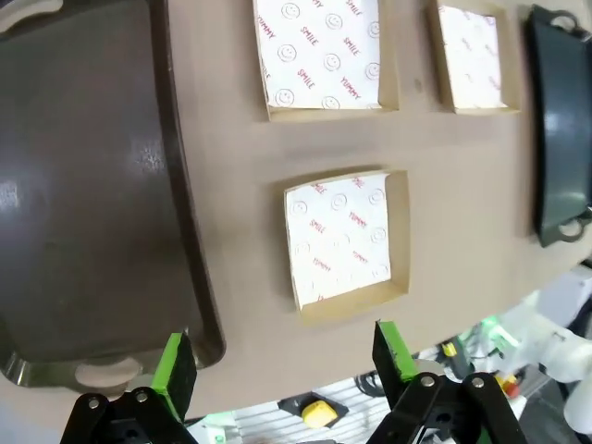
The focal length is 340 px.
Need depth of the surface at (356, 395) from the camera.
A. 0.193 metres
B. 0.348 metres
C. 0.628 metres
C
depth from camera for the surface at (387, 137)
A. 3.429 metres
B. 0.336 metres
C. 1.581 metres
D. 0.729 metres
B
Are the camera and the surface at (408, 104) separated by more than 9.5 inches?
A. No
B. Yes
B
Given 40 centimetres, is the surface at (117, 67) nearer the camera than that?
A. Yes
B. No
A
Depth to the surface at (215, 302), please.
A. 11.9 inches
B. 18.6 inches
A
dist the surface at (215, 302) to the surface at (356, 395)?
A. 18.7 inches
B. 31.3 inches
A
